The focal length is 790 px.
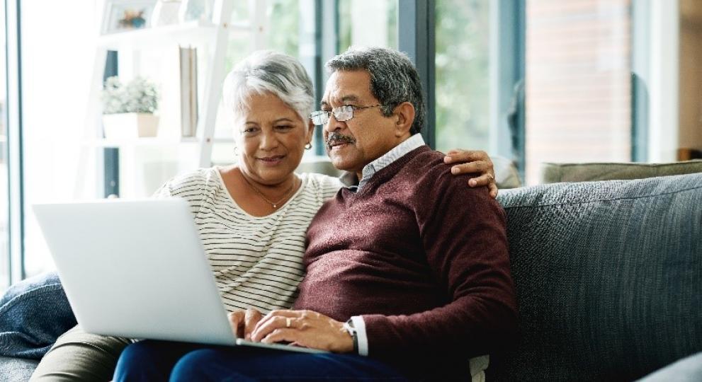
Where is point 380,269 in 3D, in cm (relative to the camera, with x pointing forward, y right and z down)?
(161, 6, 16)

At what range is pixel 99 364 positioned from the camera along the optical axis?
172 centimetres

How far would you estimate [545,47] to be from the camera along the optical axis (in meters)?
4.96

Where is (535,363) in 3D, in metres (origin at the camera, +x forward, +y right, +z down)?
(1.61, 0.38, 0.35)

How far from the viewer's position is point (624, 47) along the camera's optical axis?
4.66 meters

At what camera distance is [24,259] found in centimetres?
330

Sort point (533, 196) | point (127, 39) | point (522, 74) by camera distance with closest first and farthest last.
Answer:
point (533, 196), point (127, 39), point (522, 74)

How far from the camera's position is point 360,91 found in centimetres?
177

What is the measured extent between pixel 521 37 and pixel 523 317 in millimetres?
3665

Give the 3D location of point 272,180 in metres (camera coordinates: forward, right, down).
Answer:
(2.00, -0.20, -0.03)

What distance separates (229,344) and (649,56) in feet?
12.5

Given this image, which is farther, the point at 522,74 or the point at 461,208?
the point at 522,74

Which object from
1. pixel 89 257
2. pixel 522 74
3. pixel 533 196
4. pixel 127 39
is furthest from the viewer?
pixel 522 74

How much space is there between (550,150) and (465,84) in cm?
72

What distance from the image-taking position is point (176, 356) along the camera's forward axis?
1504 mm

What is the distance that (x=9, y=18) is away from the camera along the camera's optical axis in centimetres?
322

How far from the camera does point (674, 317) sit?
142 cm

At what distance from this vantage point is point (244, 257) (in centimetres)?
189

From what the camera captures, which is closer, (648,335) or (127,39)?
(648,335)

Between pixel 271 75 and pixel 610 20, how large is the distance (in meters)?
3.39

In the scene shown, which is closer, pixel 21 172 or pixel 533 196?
pixel 533 196

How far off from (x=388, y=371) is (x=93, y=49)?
236 cm

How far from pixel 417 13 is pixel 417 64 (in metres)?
0.15
